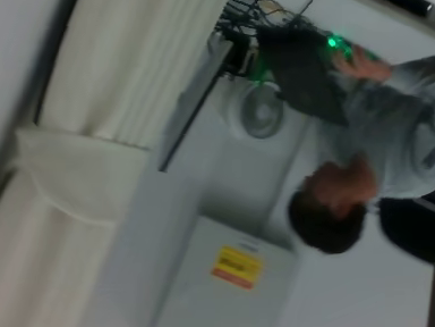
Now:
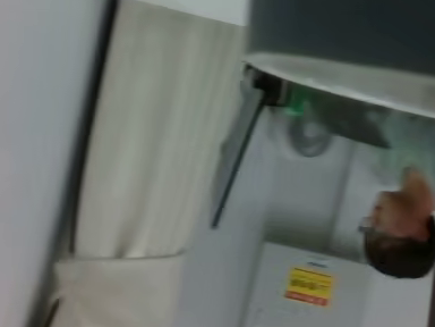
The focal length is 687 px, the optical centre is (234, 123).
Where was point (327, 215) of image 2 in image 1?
[264, 201]
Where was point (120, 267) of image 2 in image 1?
[85, 144]
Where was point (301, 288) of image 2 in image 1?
[229, 268]
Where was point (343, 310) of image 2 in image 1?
[266, 295]
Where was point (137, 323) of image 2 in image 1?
[93, 205]
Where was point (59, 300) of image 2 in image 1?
[14, 169]
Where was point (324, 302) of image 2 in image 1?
[249, 285]
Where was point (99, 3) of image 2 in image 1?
out of view
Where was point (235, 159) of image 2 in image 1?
[192, 113]
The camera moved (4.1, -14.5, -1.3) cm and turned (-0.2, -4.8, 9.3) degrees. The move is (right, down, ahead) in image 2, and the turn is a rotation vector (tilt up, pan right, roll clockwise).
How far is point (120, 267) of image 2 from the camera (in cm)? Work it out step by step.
Same point in image 1: (85, 144)
Lens distortion: small
Without the rotation = (85, 144) rotated by (0.2, 4.8, -9.3) degrees = (149, 160)
Shift in y = 160 - 267 = -107 px
Pixels from centre = 160 - 123 = 37 px
Depth = (focal length · move down - pixels from centre · move ahead) / shift = (687 · (-14.5) - 37 · (-1.3)) / (-107) = (-9961.5 - (-48.1)) / (-107) = -9913.4 / (-107) = 92.6 cm
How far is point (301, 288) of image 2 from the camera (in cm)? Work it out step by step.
Same point in image 1: (229, 268)
Lens distortion: small
Without the rotation = (229, 268) rotated by (0.2, 4.8, -9.3) degrees = (310, 260)
Shift in y = 260 - 288 = -28 px
Pixels from centre = 260 - 123 = 137 px
Depth = (focal length · move down - pixels from centre · move ahead) / shift = (687 · (-14.5) - 137 · (-1.3)) / (-28) = (-9961.5 - (-178.1)) / (-28) = -9783.4 / (-28) = 349.4 cm
